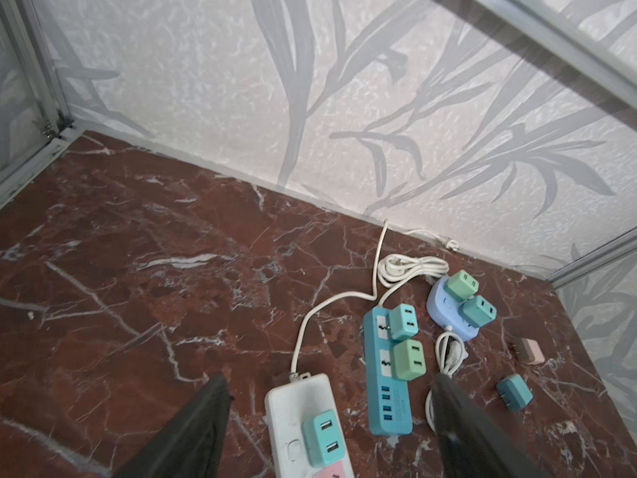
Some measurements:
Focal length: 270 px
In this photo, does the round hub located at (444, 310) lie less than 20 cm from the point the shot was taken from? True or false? false
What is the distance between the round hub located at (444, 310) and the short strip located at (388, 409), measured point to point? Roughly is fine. 21 cm
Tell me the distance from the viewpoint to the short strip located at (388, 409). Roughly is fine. 35 cm
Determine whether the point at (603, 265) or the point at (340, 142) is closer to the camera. the point at (340, 142)
